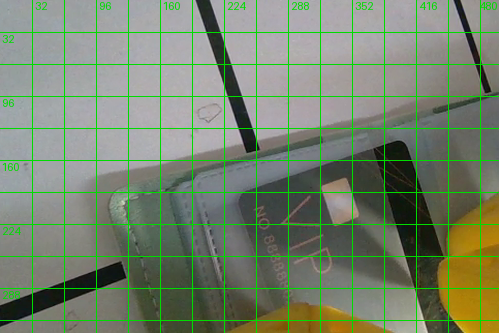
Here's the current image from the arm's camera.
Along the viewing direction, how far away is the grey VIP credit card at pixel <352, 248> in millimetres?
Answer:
105 millimetres
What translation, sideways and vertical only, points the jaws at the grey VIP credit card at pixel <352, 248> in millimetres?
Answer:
12 millimetres to the right, then 9 millimetres up
